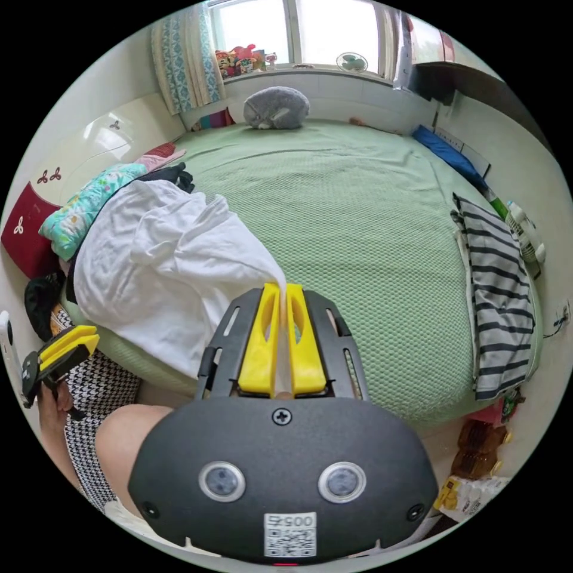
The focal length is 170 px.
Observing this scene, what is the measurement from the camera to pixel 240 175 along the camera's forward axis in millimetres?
413

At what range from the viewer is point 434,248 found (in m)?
0.24

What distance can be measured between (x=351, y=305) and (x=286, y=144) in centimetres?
70.5

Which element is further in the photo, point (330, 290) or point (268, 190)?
point (268, 190)

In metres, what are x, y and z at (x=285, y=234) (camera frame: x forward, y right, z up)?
(0.292, -0.005, 0.097)

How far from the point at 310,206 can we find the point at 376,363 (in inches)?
12.15

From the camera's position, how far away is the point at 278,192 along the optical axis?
35.6 cm

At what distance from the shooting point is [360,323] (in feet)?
0.68

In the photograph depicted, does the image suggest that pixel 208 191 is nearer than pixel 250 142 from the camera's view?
Yes

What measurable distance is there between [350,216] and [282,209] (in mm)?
140

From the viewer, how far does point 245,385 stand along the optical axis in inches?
2.30

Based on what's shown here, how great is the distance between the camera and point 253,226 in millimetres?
309

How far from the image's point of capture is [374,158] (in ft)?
1.45

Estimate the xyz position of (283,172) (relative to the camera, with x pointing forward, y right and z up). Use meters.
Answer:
(0.396, -0.014, 0.320)

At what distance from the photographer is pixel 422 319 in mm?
192

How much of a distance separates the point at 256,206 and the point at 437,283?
38.6 centimetres

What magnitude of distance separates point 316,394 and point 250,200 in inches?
15.58

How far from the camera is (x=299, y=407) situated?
0.05 meters

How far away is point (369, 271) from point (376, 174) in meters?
0.36

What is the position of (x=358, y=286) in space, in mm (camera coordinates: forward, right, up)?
(230, 102, 3)

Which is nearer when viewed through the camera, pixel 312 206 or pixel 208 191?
pixel 312 206

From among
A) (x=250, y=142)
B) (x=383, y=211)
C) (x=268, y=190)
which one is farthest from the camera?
(x=250, y=142)

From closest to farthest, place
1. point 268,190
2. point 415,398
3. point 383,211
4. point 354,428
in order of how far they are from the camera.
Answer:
1. point 354,428
2. point 415,398
3. point 383,211
4. point 268,190
